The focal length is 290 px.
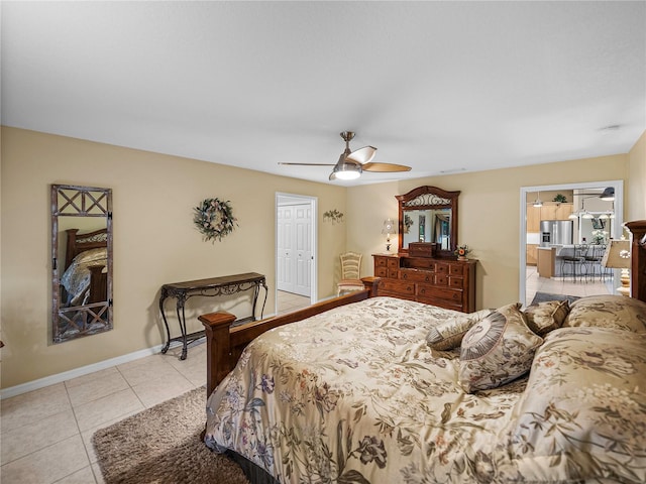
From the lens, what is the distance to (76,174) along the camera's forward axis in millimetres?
2906

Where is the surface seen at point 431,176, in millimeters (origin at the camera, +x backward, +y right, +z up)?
(-4984, 1885, 1131)

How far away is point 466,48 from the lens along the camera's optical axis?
1.51 m

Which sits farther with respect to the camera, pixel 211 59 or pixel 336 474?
pixel 211 59

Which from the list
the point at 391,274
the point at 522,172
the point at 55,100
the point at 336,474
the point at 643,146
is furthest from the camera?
the point at 391,274

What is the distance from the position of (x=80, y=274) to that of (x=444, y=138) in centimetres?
398

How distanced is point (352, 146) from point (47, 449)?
3.50 metres

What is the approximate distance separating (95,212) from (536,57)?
3.89 meters

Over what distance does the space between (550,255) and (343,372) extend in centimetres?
751

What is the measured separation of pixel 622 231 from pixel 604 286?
3468mm

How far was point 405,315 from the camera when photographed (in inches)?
92.2

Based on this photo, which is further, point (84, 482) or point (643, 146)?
point (643, 146)

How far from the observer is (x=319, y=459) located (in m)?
1.28

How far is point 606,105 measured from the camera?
7.07 feet

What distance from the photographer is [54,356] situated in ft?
9.26

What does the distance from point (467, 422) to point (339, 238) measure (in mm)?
5090

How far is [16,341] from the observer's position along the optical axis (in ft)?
8.61

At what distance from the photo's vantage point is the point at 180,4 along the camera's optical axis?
1223mm

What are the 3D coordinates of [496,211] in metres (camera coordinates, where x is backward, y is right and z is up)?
(-4.43, 2.67, 0.48)

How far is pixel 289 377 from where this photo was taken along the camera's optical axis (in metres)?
1.51

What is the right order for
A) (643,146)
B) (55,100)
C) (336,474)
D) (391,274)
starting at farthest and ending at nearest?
(391,274), (643,146), (55,100), (336,474)

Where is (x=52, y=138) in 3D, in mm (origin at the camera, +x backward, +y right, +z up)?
(-2770, -2606, 999)

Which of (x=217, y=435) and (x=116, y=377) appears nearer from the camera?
(x=217, y=435)
